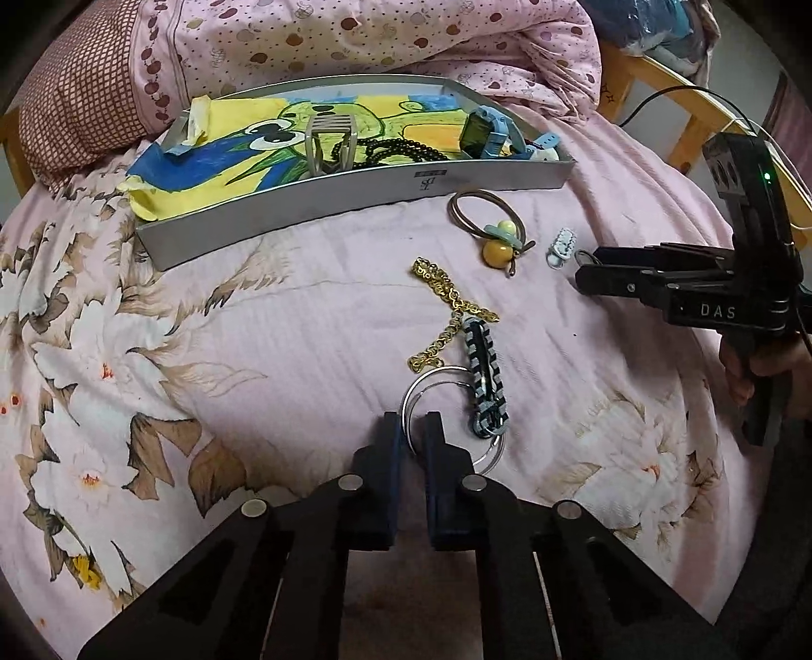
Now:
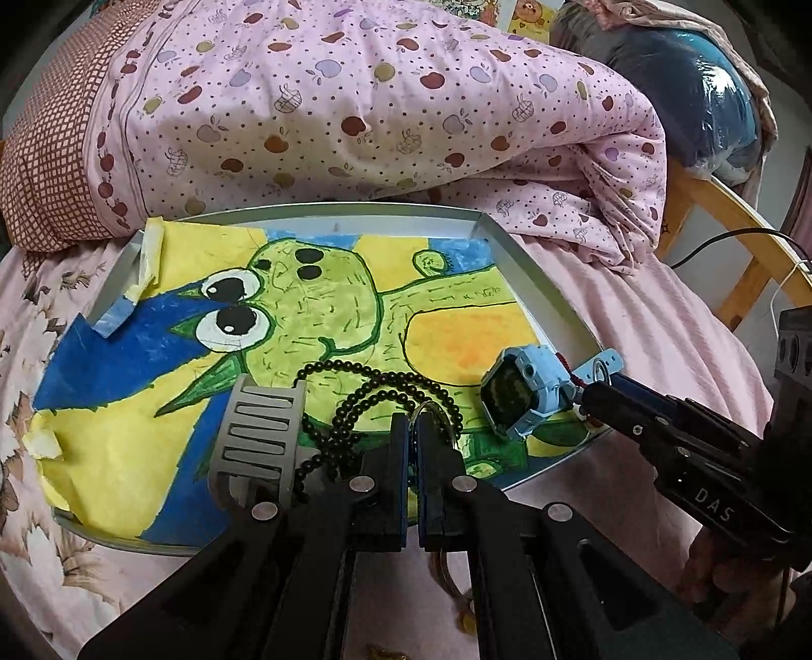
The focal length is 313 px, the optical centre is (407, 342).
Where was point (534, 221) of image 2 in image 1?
[489, 86]
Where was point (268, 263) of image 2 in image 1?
[293, 114]
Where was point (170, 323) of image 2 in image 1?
[224, 149]
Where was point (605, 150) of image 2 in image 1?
[540, 34]
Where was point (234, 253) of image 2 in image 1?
[264, 114]
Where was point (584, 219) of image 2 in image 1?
[531, 84]
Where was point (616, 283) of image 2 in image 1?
[564, 125]
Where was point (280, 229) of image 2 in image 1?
[297, 96]
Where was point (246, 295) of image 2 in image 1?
[283, 128]
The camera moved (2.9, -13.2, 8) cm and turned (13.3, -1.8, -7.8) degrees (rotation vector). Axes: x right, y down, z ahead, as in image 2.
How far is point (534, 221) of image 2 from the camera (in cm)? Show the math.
Same point in image 1: (489, 86)
Lens distortion: too large to triangulate
Estimated depth ≈ 33.7 cm
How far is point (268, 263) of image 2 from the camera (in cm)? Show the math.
Same point in image 1: (293, 114)
Lens distortion: too large to triangulate
Estimated depth ≈ 23.2 cm
